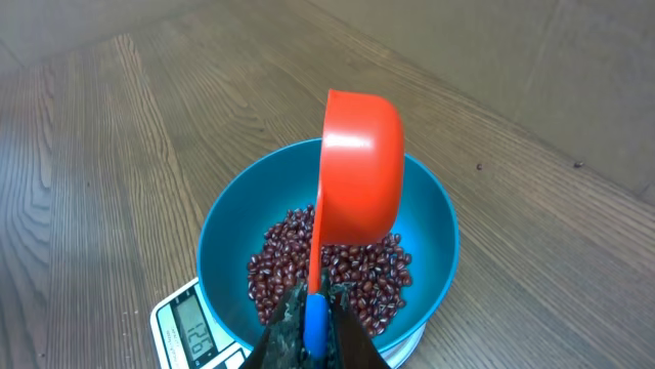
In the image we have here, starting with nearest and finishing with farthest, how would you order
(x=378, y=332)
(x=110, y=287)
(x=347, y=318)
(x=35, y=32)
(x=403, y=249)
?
(x=347, y=318) < (x=378, y=332) < (x=403, y=249) < (x=110, y=287) < (x=35, y=32)

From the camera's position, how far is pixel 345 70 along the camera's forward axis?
532 millimetres

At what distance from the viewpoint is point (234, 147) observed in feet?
1.446

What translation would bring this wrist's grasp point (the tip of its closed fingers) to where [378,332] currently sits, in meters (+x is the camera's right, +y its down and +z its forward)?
(0.036, 0.064, 0.125)

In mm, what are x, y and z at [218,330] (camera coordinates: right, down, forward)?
(-84, 117, 263)

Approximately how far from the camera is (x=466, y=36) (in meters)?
0.407

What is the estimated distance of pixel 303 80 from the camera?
529mm

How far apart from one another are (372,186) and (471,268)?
0.752 feet

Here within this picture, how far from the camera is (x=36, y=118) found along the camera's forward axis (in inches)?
22.05

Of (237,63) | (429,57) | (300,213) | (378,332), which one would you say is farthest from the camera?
(237,63)

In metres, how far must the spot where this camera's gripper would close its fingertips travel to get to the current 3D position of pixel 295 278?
0.153

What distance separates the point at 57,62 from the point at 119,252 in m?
0.604

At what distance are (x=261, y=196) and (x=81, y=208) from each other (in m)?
0.278

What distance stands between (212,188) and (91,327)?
0.579ft

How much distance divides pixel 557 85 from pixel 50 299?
549mm

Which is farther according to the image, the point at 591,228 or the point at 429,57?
the point at 429,57

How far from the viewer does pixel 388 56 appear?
54.4 centimetres

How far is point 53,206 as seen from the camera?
412mm

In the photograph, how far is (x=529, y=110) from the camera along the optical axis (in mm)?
375

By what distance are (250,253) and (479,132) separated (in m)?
0.304

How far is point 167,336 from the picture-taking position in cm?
26.9

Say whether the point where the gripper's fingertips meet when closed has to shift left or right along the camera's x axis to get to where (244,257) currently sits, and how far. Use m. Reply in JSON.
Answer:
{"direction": "left", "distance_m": 0.062}

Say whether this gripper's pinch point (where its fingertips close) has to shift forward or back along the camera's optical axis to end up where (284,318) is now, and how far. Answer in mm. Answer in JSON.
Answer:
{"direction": "back", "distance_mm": 24}

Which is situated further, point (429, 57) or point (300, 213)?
point (429, 57)

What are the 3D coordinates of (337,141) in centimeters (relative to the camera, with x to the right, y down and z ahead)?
(0.4, -1.3, 10.4)

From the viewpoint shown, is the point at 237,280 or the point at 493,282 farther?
the point at 493,282

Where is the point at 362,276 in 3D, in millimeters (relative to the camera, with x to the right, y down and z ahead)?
(28, 68, 241)
